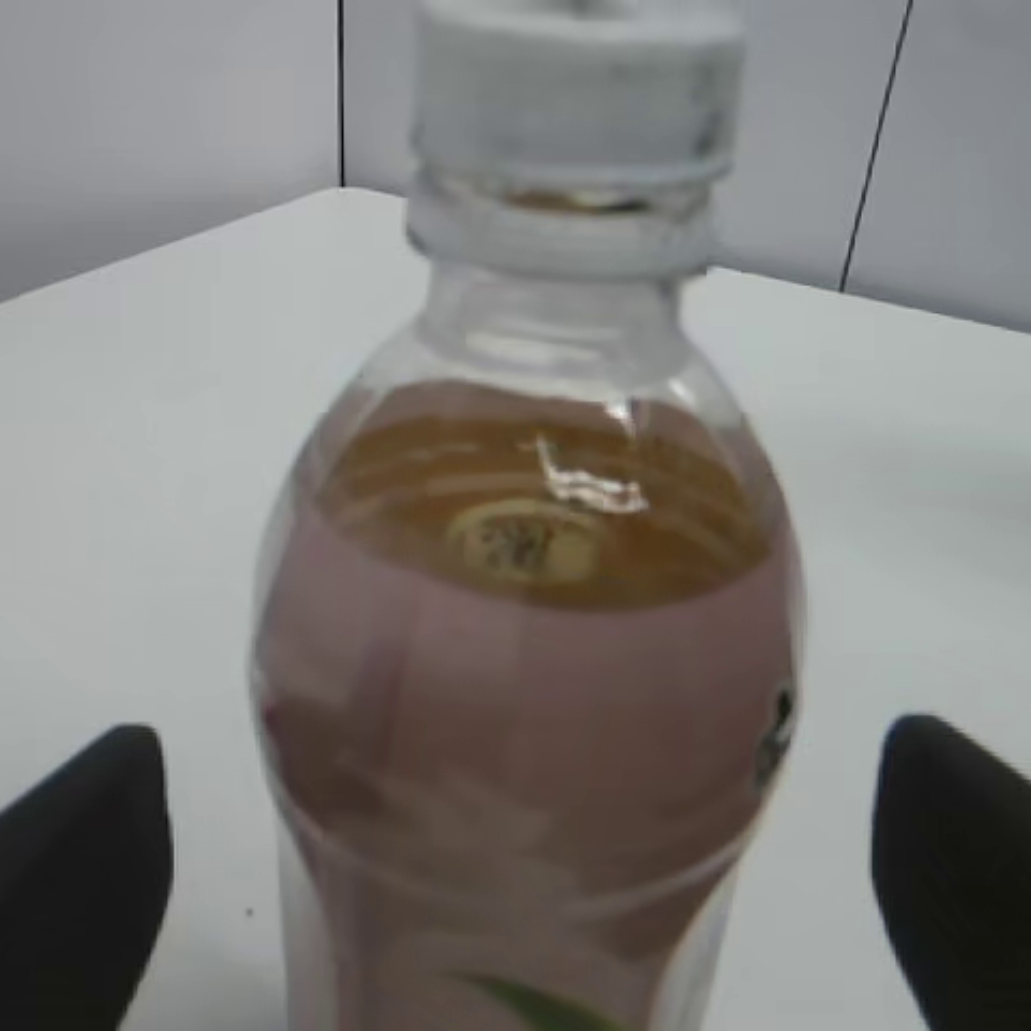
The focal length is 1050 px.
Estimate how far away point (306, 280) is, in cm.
59.1
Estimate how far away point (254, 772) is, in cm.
27.9
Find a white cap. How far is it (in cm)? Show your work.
Pixel: (540, 95)
Edge pixels: (417, 94), (737, 94)
Size in pixels = 737 - 417 = 320 px
Physical size ≈ 21.2 cm
Distance from the camera = focal length · physical size / size in pixels = 1050 · 21.2 / 320 = 69.6 cm
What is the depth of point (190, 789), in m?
0.27
